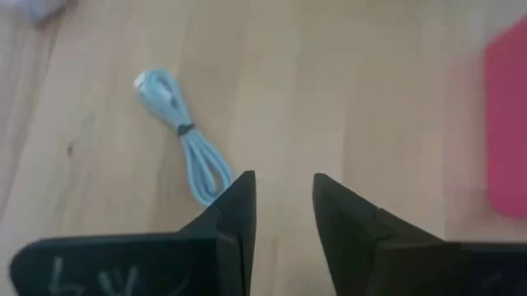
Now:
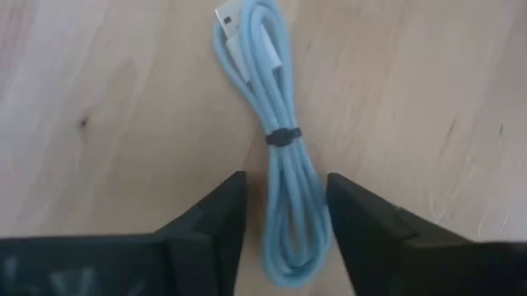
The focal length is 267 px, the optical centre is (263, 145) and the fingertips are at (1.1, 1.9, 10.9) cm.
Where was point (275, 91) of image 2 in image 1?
[173, 110]
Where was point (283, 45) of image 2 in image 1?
[173, 88]
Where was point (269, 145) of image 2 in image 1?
[180, 138]
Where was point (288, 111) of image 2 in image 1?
[184, 117]
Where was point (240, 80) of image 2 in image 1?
[156, 110]
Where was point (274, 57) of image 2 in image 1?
[171, 96]
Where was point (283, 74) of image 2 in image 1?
[178, 102]
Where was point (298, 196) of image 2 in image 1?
[202, 158]
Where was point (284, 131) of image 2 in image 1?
[184, 126]
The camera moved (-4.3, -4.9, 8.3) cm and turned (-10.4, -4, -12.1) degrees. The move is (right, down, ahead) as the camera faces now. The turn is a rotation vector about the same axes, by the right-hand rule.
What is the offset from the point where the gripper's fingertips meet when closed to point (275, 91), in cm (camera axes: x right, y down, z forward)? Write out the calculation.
Same point in image 1: (173, 110)
Lens distortion: small
With the camera's turn undone = (173, 110) rotated by (10.4, 4, 12.1) degrees = (204, 44)
Shift in x = 204 - 275 = -71 px
Pixels from centre = 204 - 263 = -59 px
Depth = (focal length · move right - pixels from centre · move ahead) / shift = (267 · (-4.3) - (-59) · 8.3) / (-71) = (-1148.1 - (-489.7)) / (-71) = -658.4 / (-71) = 9.3 cm
Right of the camera = (x - centre x) · depth / focal length = (275 - 263) · 9.3 / 267 = 0.4 cm
Down from the camera = (y - centre y) · depth / focal length = (91 - 145) · 9.3 / 267 = -1.9 cm
From the fingertips = (right, down, depth) - fingertips = (0.4, -1.9, 9.3) - (1.1, 1.9, 10.9) = (-0.7, -3.8, -1.6) cm
Would closing now pinch that exact spot? no
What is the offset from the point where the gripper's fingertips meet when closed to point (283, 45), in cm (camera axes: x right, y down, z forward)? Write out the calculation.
Same point in image 1: (173, 88)
Lens distortion: small
With the camera's turn undone = (173, 88) rotated by (10.4, 4, 12.1) degrees = (208, 20)
Shift in x = 208 - 283 = -75 px
Pixels from centre = 208 - 263 = -55 px
Depth = (focal length · move right - pixels from centre · move ahead) / shift = (267 · (-4.3) - (-55) · 8.3) / (-75) = (-1148.1 - (-456.5)) / (-75) = -691.6 / (-75) = 9.2 cm
Right of the camera = (x - centre x) · depth / focal length = (283 - 263) · 9.2 / 267 = 0.7 cm
Down from the camera = (y - centre y) · depth / focal length = (45 - 145) · 9.2 / 267 = -3.4 cm
From the fingertips = (right, down, depth) - fingertips = (0.7, -3.4, 9.2) - (1.1, 1.9, 10.9) = (-0.4, -5.3, -1.7) cm
Would closing now pinch that exact spot? no
